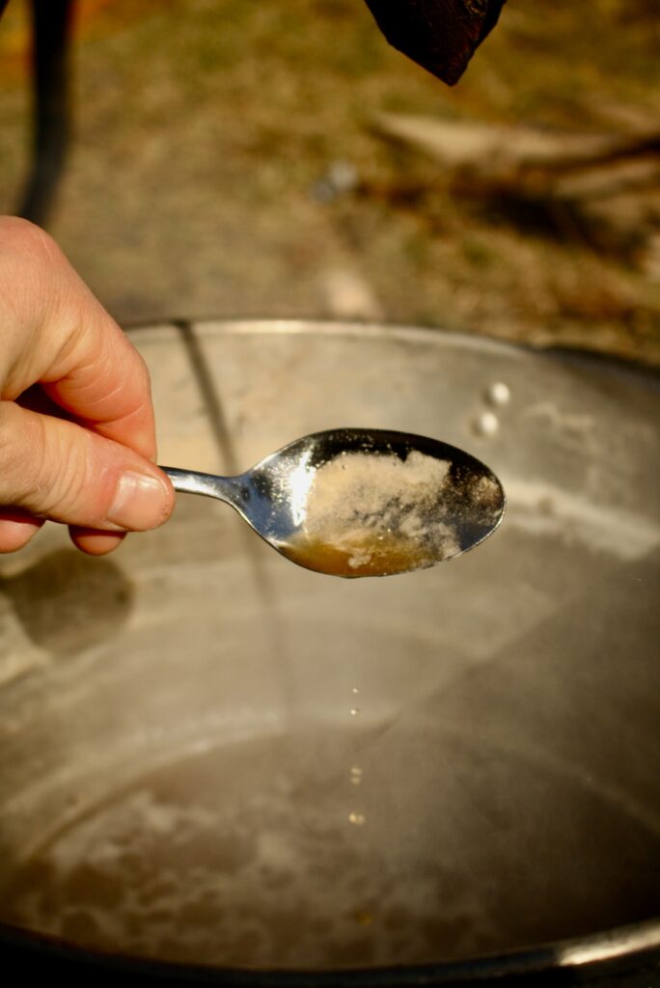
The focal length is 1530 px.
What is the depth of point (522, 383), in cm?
43.2
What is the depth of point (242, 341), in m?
0.425
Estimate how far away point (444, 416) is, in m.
0.442
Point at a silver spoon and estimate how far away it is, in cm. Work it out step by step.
Pixel: (361, 500)
Opposite edges: (174, 485), (503, 506)
Size in the image = √((503 − 174)² + (506 − 485)²) = 330 px
Actual size ≈ 7.6 cm
Distance from the camera = focal length × actual size ÷ size in the image = 1530 × 7.6 ÷ 330 = 35.2 cm
